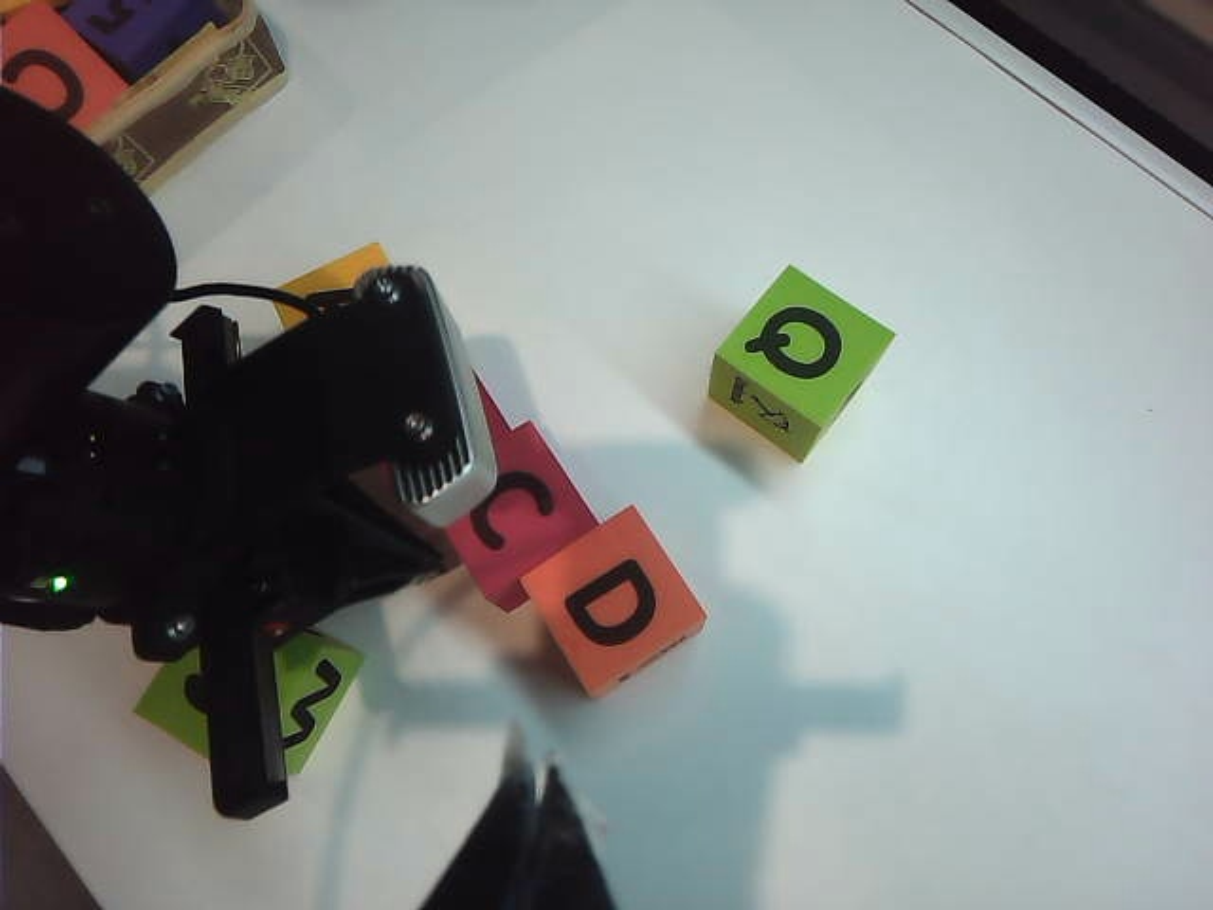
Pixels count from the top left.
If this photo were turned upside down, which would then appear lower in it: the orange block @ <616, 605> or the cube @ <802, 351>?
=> the cube
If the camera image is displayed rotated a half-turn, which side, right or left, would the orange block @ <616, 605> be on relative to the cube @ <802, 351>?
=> right
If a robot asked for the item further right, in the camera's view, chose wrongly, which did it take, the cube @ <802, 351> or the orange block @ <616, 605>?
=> the orange block
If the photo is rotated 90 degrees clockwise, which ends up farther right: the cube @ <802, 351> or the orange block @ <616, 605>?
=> the cube
